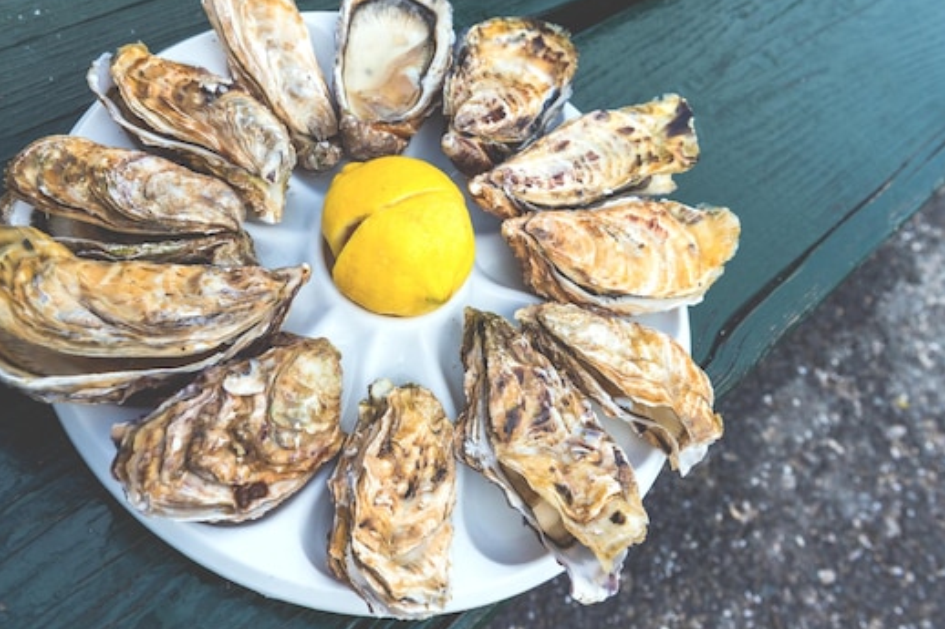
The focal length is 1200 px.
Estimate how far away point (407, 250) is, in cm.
49.5
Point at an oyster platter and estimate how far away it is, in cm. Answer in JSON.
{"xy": [323, 378], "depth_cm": 48.0}
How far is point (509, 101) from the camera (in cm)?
57.2
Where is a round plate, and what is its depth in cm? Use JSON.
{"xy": [367, 358], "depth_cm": 52.0}
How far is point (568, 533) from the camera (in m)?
0.47
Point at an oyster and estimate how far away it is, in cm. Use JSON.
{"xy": [101, 312], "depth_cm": 45.3}
